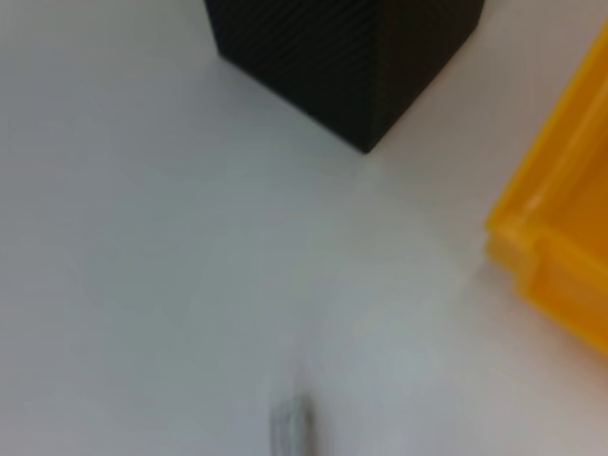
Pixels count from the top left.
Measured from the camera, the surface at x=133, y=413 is 24.7 centimeters away.
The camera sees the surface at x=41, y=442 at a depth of 24.5 centimeters.
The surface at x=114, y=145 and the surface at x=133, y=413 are 9.7 centimeters apart.
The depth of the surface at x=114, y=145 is 28.3 centimeters.
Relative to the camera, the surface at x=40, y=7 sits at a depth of 30.7 centimeters.
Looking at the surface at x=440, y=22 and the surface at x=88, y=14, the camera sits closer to the surface at x=440, y=22.
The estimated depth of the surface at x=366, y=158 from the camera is 27.7 centimeters.
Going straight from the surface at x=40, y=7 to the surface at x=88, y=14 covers 2.0 centimeters.
